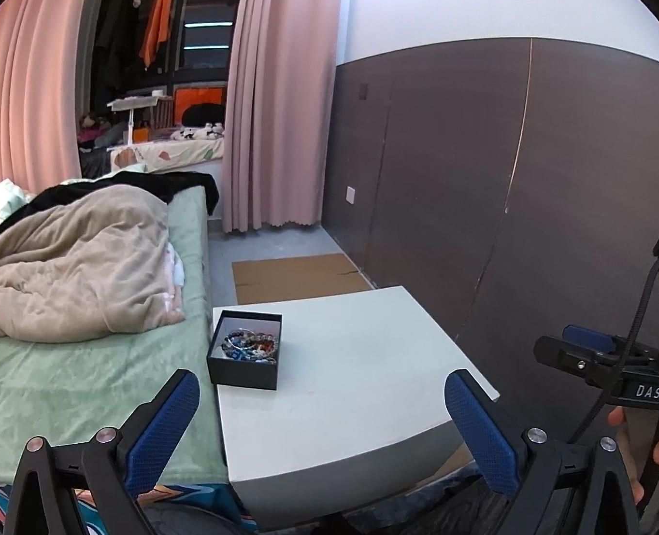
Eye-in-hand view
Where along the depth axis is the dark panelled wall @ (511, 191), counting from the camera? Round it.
71 centimetres
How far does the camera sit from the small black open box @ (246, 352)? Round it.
44 centimetres
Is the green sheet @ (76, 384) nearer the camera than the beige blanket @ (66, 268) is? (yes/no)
yes
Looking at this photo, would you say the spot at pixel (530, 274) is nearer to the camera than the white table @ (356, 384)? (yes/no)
no
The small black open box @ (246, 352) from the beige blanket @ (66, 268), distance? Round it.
52 centimetres
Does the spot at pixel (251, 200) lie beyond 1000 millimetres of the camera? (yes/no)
yes
